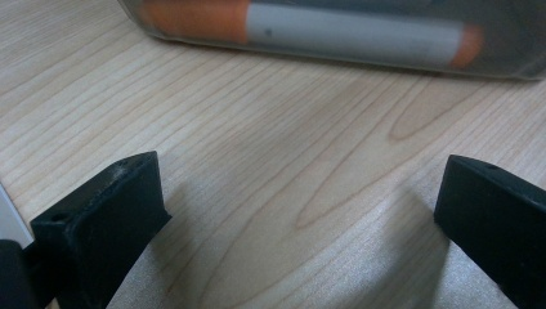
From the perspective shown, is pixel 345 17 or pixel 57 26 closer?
pixel 345 17

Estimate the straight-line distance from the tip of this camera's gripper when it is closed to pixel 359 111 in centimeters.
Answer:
3.7

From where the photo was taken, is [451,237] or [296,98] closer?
[451,237]

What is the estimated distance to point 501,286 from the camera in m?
0.067

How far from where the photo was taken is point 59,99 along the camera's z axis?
0.116 meters

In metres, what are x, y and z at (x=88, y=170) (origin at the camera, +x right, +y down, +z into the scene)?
(-0.069, 0.006, 0.103)

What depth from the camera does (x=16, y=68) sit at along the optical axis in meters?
0.122

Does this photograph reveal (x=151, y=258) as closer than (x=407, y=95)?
Yes

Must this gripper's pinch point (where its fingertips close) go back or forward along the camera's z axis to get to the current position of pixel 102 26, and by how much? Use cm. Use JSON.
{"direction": "forward", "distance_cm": 2.1}

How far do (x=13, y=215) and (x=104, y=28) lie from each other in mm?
90

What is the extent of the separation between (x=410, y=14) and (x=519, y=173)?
7.4 cm

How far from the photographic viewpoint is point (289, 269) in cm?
9.0

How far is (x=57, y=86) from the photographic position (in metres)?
0.119

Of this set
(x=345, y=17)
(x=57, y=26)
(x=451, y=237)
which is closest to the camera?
(x=451, y=237)

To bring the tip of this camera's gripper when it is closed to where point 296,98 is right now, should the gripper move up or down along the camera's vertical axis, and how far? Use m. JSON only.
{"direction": "up", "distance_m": 0.031}

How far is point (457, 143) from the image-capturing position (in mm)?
111

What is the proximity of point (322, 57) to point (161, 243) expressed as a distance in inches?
3.82

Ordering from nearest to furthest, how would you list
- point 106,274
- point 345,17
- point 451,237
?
1. point 106,274
2. point 451,237
3. point 345,17

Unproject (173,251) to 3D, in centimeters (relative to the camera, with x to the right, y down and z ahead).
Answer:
(-3.3, 3.2, 9.2)

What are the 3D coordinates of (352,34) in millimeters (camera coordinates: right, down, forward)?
(32, -48, 111)

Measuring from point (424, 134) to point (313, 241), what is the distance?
0.063 meters

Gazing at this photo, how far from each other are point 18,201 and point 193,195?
0.202 ft

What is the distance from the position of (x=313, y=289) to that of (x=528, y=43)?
0.123m

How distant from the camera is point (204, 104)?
0.116 m

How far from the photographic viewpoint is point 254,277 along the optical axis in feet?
0.292

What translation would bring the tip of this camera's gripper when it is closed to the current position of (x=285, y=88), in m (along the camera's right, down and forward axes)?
(-0.004, -0.036, 0.007)

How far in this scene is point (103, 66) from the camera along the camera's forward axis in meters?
0.124
